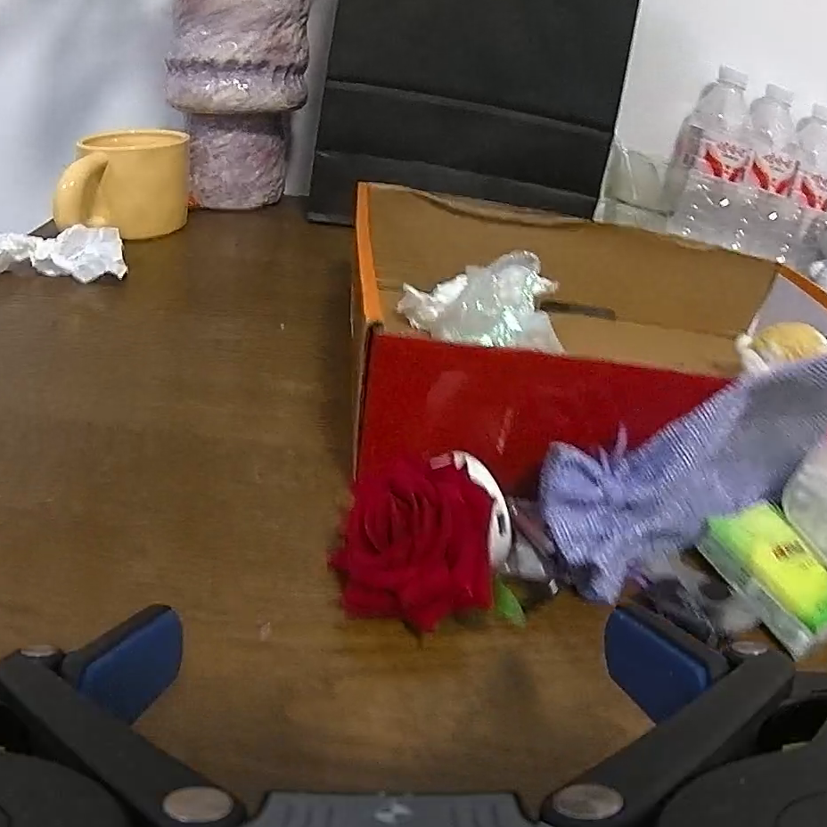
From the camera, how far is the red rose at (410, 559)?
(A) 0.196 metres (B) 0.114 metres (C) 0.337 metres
A
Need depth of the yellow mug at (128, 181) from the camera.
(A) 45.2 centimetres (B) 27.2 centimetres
A
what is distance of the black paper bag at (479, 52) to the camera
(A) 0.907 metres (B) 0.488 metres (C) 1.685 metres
B
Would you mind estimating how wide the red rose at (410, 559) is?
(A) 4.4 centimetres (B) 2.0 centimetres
A
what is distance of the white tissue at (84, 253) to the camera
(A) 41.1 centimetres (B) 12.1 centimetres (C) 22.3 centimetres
A
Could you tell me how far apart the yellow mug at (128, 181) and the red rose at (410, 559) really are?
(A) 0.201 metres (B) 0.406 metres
B
